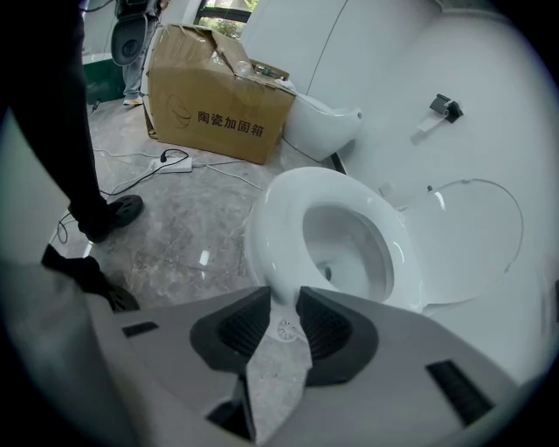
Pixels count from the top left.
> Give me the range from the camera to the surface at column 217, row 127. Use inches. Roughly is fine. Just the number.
23
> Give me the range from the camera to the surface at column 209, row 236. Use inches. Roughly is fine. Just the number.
20
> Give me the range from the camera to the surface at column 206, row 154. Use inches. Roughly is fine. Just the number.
27
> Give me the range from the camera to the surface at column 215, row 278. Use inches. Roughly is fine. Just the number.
17
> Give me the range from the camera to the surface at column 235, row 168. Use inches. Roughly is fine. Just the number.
29
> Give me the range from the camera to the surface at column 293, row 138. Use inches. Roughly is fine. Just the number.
43
